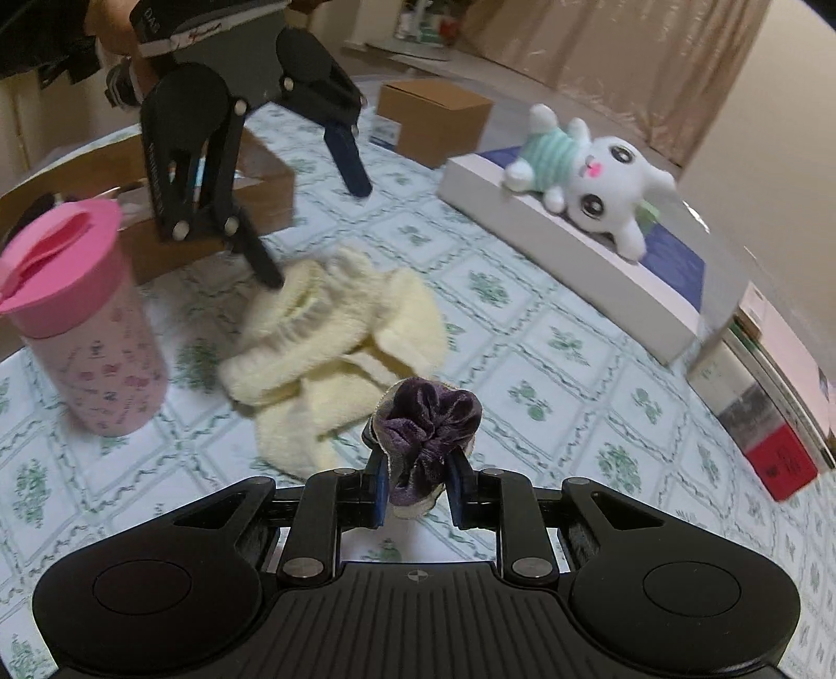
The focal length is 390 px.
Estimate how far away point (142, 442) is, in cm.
21.1
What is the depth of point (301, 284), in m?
0.287
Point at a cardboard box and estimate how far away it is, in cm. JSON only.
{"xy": [431, 121], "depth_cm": 47.5}
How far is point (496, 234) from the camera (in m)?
0.446
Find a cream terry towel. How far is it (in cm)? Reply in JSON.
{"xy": [326, 342], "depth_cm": 24.5}
